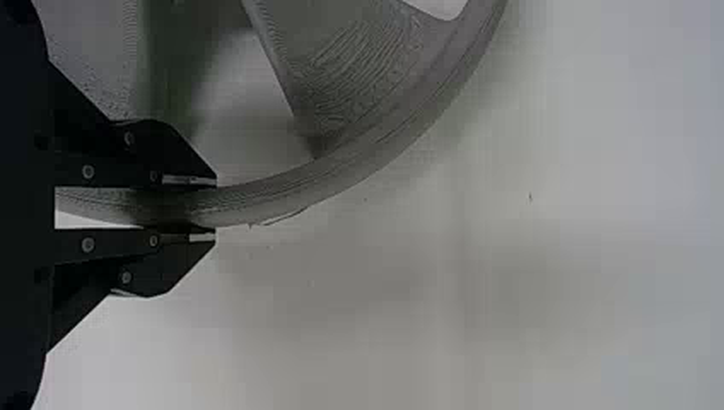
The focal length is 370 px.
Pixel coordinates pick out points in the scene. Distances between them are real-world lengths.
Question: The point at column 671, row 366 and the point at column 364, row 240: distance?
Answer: ~18.5 cm

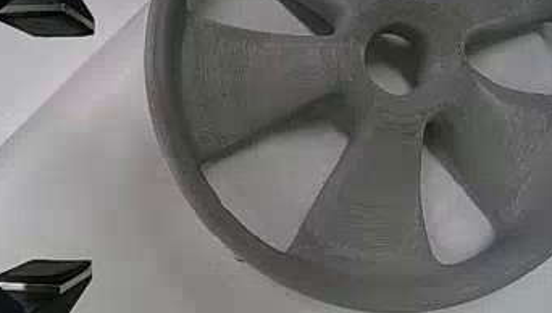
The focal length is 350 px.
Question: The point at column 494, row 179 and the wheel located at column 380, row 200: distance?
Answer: ~8.7 cm

